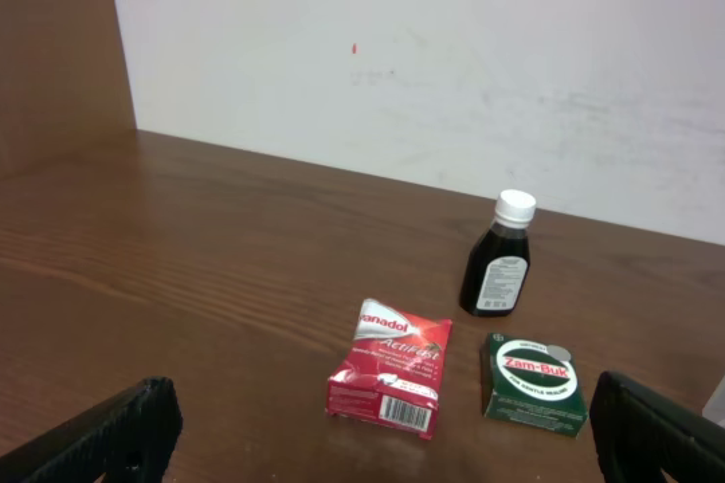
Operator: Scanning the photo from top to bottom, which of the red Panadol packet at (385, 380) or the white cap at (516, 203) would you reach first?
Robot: the white cap
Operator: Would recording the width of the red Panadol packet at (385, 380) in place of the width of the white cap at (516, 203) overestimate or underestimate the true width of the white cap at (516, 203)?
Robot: overestimate
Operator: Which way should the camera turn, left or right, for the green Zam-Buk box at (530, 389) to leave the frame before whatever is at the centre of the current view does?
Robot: left
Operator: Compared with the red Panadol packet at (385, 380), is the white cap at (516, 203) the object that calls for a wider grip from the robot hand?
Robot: no
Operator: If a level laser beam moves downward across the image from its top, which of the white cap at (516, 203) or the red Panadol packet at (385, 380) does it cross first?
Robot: the white cap
